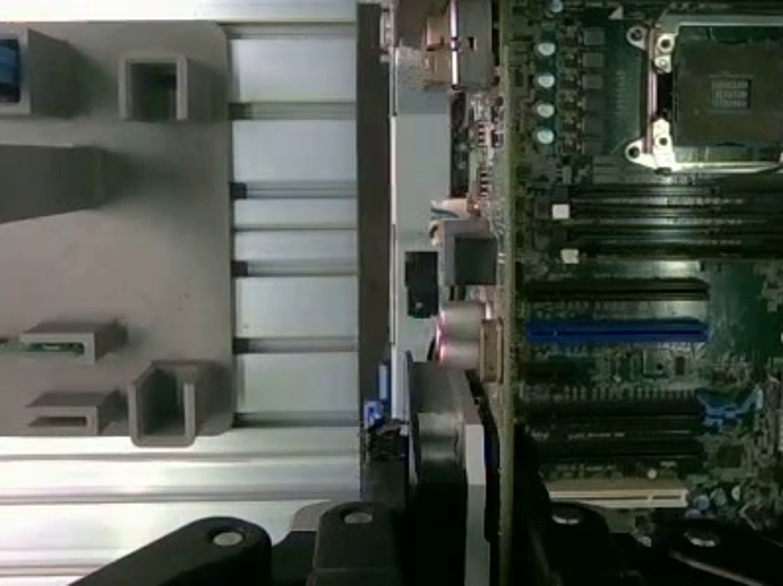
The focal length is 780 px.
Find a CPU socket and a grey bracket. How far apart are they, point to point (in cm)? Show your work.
CPU socket: at (726, 77), depth ≈ 37.1 cm
Grey bracket: at (181, 402), depth ≈ 38.0 cm
Difference across the image ≈ 30.8 cm
Depth difference = 38.0 - 37.1 = 0.9 cm
Straight-line distance = sqrt(difference across the image^2 + depth difference^2) = sqrt(30.8^2 + 0.9^2) = 30.8 cm
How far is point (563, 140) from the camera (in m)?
0.373
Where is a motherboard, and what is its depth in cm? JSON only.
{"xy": [736, 156], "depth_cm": 37.6}
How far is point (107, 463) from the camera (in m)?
0.401
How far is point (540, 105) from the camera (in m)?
0.362
